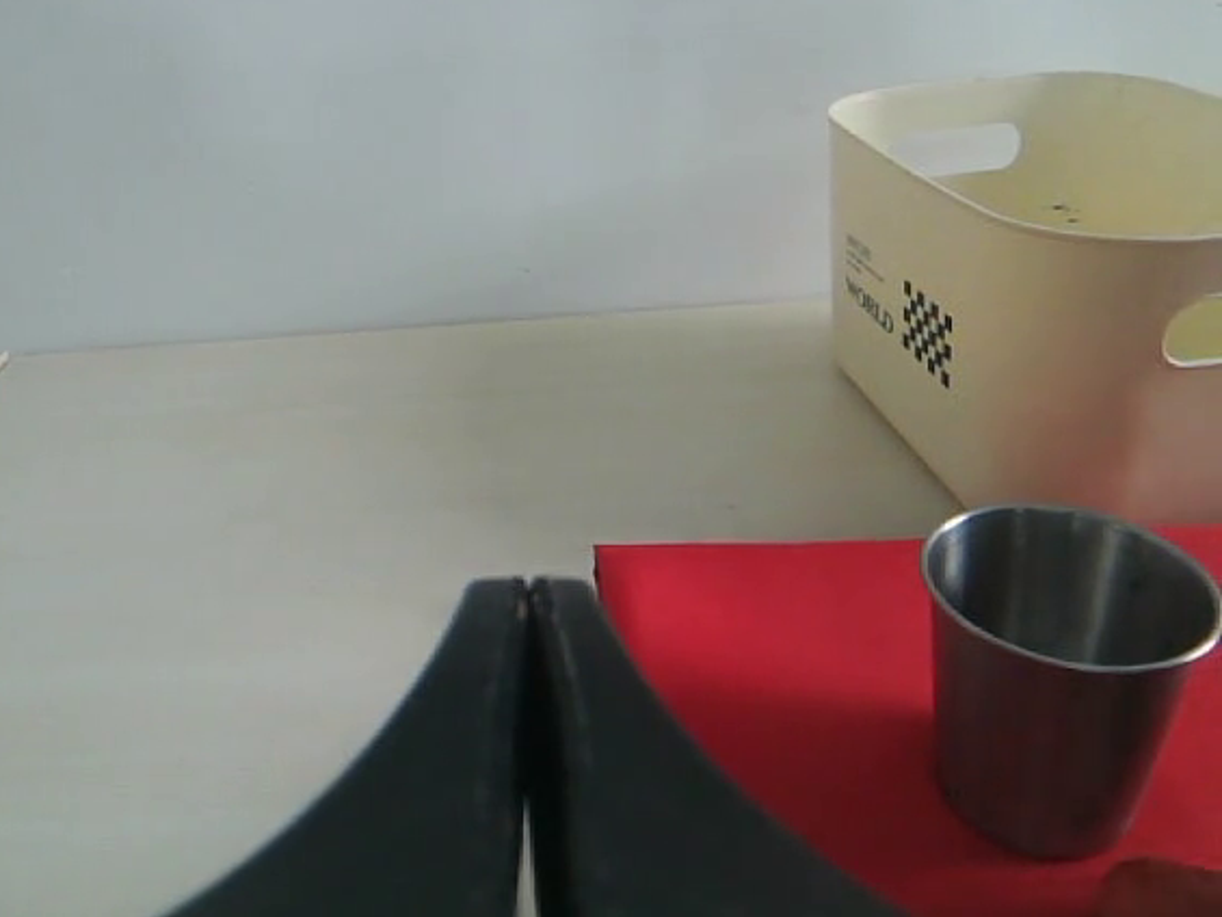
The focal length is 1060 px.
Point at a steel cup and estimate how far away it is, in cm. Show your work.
Pixel: (1069, 667)
Edges: (1071, 509), (1071, 859)
Span in the image = 859 - 509 = 350 px
Real span ≈ 9.9 cm
Depth = focal length · real span / span in the image = 1060 · 9.9 / 350 = 30.0 cm
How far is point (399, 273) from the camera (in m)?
0.673
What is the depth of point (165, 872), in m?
0.335
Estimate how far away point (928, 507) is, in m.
0.472
